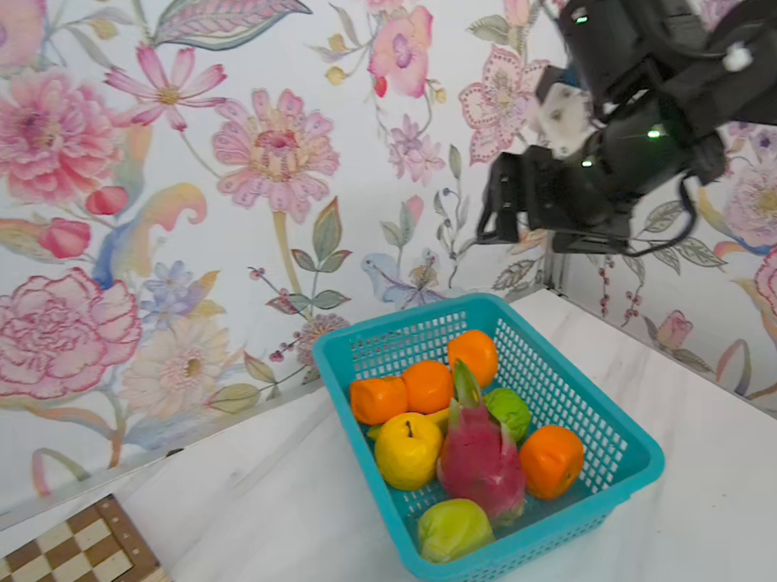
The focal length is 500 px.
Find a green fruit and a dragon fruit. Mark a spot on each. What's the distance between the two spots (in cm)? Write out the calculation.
Green fruit: at (455, 531), depth ≈ 44.9 cm
Dragon fruit: at (480, 463), depth ≈ 49.0 cm
Offset in the image plane ≈ 5.4 cm
Depth offset = 49.0 − 44.9 = 4.1 cm
Straight-line distance = √(offset in the image plane² + depth offset²) = √(5.4² + 4.1²) = 6.8 cm
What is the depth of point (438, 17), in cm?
64.0
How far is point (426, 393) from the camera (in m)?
0.628
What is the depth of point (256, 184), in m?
0.599
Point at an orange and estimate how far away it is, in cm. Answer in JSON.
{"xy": [554, 450], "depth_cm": 52.8}
